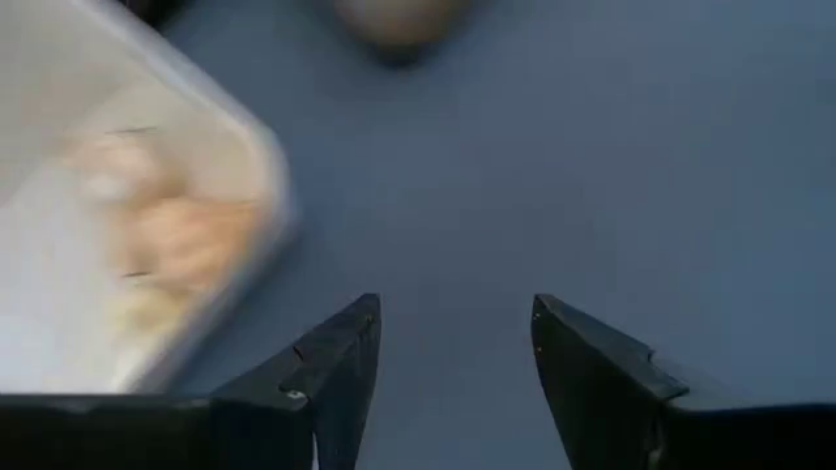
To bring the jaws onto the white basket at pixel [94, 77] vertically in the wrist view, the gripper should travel 6.0 cm up.
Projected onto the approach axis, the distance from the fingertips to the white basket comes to 13.4 cm.
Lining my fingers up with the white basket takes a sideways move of 17.9 cm to the left.
